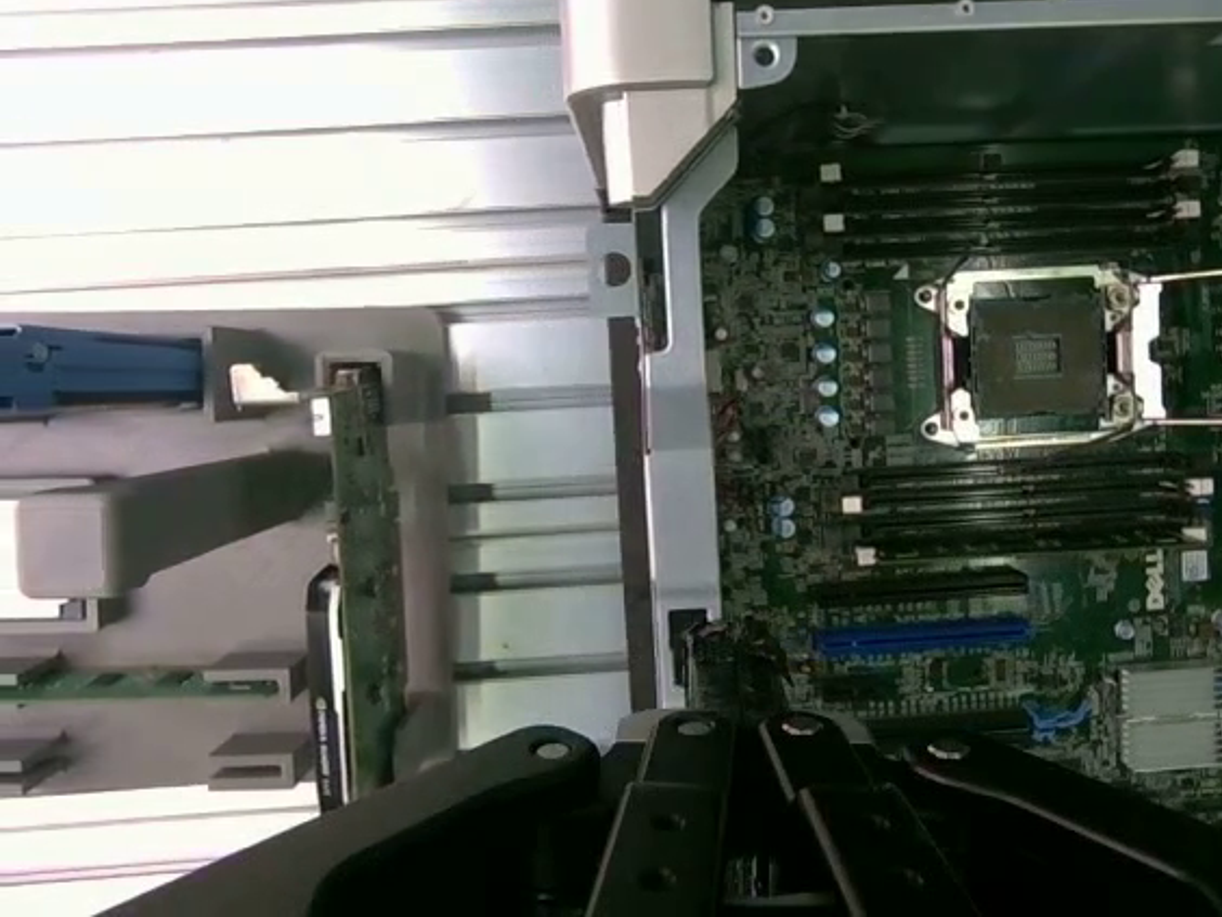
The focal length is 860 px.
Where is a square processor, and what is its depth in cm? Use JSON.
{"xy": [1036, 358], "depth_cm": 36.0}
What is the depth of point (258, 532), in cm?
33.2
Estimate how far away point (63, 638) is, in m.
0.37
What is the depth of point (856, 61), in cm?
23.2
